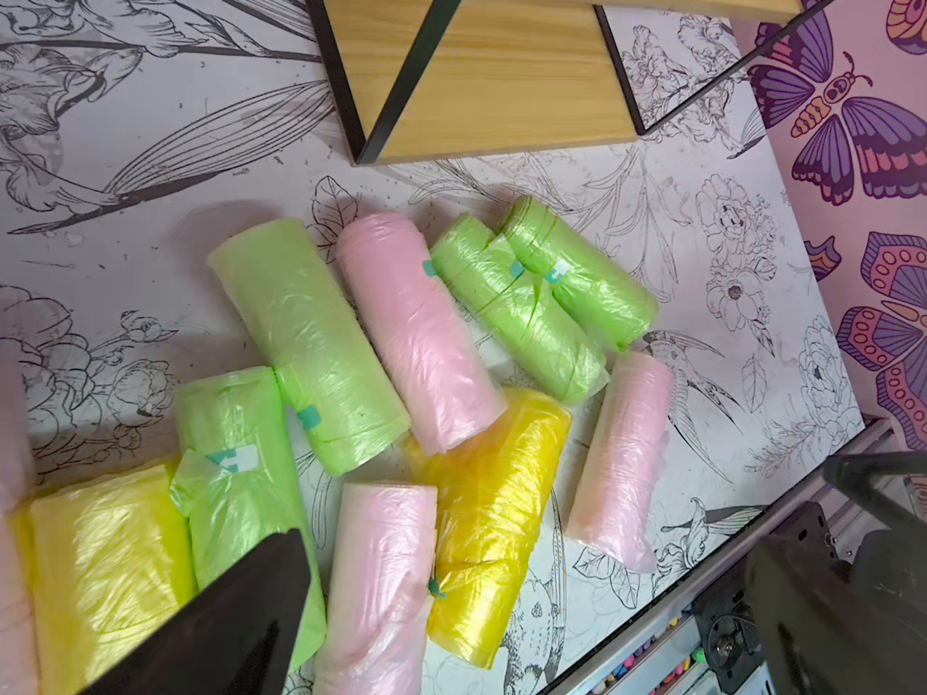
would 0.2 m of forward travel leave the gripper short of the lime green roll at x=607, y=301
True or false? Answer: true
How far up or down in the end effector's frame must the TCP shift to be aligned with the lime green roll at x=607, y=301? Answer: down: 0.080 m
